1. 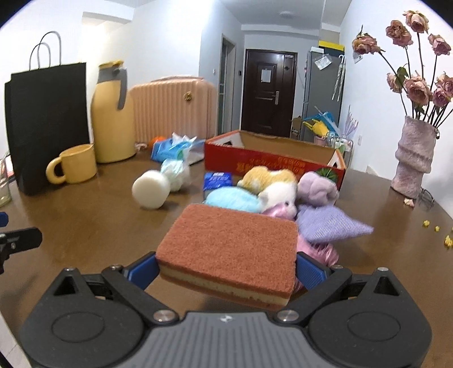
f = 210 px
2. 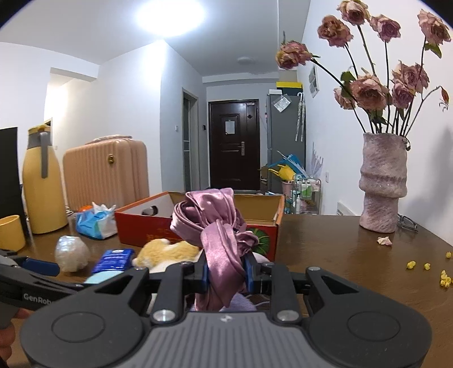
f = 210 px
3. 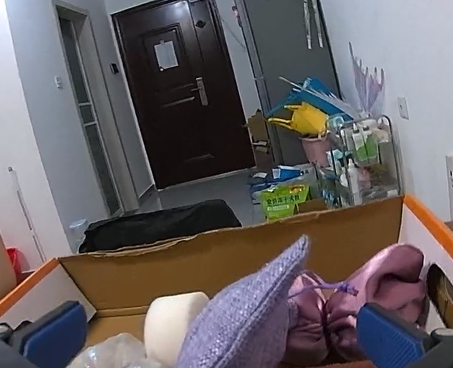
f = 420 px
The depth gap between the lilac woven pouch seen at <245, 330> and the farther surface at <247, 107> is 4386 mm.
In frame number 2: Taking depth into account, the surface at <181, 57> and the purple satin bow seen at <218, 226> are 4038 mm apart.
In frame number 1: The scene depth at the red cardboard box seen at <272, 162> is 443 mm.
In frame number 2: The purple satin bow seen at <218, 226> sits 138 mm from the camera.
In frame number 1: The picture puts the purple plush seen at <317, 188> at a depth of 316 mm.
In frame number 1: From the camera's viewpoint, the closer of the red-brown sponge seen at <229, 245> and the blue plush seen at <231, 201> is the red-brown sponge.
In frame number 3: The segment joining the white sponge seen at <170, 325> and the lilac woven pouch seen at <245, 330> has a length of 115 mm.
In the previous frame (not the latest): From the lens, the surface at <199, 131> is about 4245 mm away.
